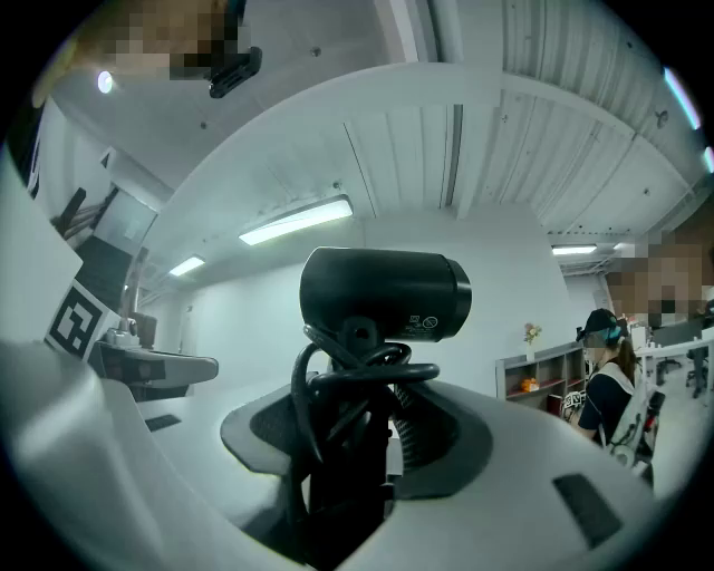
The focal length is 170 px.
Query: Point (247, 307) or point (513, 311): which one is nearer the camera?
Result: point (513, 311)
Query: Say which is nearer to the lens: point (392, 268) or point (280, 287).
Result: point (392, 268)
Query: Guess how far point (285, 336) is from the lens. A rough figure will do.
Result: 1.7 meters
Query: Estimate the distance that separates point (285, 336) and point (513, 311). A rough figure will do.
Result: 2.2 meters
